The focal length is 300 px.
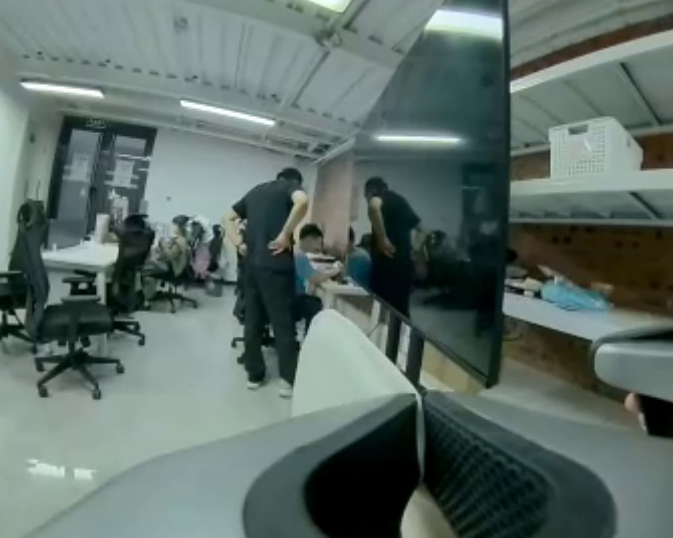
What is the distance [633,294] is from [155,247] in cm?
443.7

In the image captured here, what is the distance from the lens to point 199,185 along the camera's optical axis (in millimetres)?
4904

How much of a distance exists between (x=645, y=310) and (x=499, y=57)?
129.3 centimetres

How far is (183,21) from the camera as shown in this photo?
7.245 feet

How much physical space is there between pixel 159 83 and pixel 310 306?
3.369 m

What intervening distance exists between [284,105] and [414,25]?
2.182 metres

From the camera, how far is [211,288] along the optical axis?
4815 millimetres

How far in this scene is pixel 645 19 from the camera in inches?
27.96

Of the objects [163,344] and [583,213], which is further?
[163,344]

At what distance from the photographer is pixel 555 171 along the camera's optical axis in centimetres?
80.4

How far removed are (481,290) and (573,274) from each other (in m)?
1.279

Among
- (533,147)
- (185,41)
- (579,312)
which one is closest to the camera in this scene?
(579,312)

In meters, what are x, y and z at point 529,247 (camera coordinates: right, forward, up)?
(1.076, 1.465, 0.113)

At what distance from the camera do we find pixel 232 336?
319.8 cm

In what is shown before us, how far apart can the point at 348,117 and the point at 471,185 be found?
4.247 m

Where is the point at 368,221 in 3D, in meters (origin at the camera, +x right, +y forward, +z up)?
(0.108, 1.044, 0.165)

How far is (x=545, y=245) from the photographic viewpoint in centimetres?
136.4

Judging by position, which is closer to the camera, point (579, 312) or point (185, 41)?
point (579, 312)

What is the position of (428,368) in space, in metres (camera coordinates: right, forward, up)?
(0.387, 1.246, -0.443)

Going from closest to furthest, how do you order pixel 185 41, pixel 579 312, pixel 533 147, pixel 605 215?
pixel 579 312, pixel 605 215, pixel 533 147, pixel 185 41

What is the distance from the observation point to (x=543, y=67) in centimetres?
137.7

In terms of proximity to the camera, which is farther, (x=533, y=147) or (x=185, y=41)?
(x=185, y=41)

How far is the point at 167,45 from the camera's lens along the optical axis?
262.2cm
